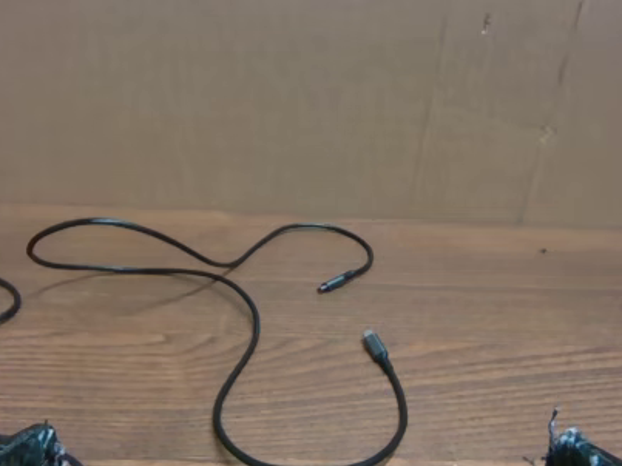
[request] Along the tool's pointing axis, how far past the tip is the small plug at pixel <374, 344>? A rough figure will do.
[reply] 10 in from the fingertips.
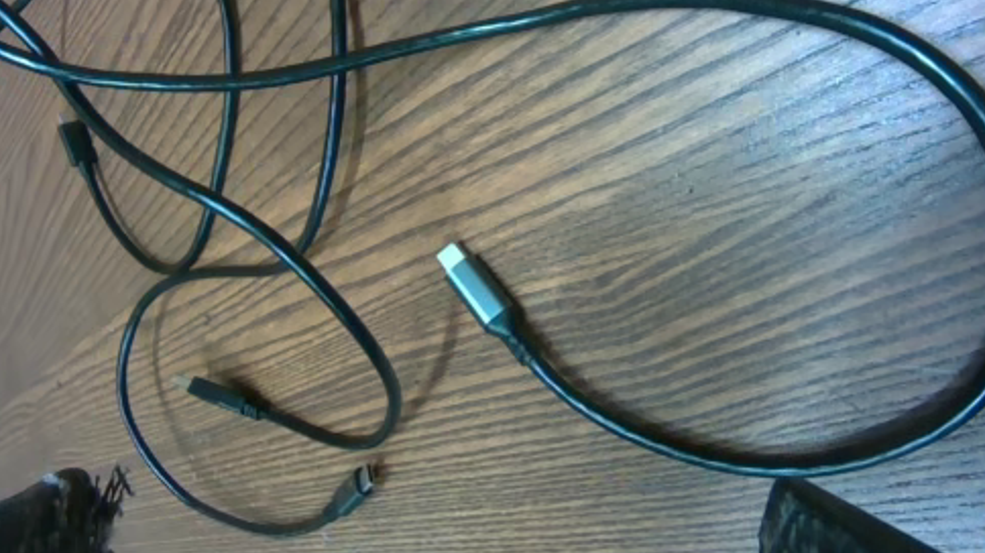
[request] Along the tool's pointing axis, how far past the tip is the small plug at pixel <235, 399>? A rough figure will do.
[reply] 6 in from the fingertips.
